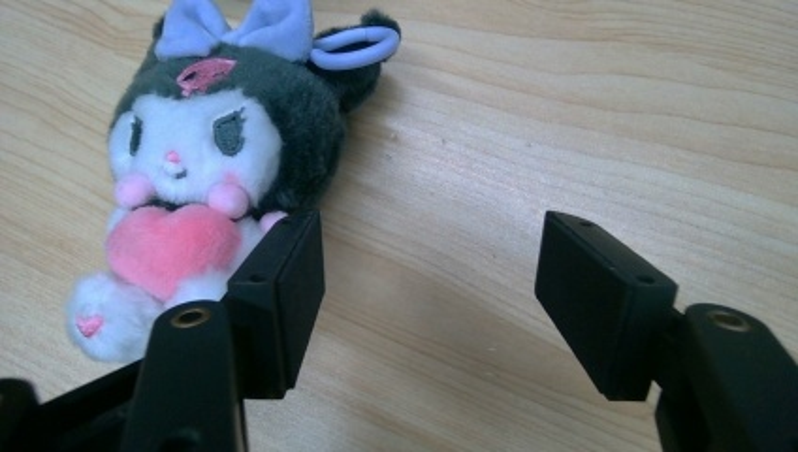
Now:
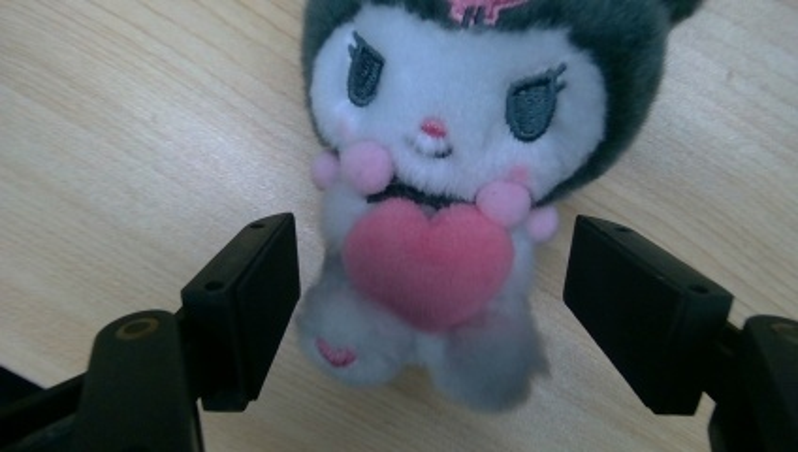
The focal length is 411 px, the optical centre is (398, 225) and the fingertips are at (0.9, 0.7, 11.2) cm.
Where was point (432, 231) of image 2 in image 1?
[164, 217]
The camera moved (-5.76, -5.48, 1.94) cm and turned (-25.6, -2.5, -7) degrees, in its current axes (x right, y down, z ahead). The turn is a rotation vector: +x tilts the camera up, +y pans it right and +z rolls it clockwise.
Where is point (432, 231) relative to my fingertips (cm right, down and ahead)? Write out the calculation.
In image 1: (164, 217)
Lens distortion: small
Without the rotation = (164, 217) rotated by (25.6, 2.5, 7) degrees = (173, -11)
Disparity in x = 173 − 432 = -259 px
Pixels from centre = 173 − 398 = -225 px
Depth = (focal length × move right − pixels from centre × move ahead) / disparity = (411 × (-5.76) − (-225) × 1.94) / (-259) = (-2367.36 − (-436.5)) / (-259) = -1930.86 / (-259) = 7.5 cm
Right of the camera = (x − centre x) × depth / focal length = (432 − 398) × 7.5 / 411 = 0.6 cm
Down from the camera = (y − centre y) × depth / focal length = (231 − 225) × 7.5 / 411 = 0.1 cm
From the fingertips = (right, down, depth) − fingertips = (0.6, 0.1, 7.5) − (0.9, 0.7, 11.2) = (-0.3, -0.6, -3.7) cm
Between the fingers? maybe
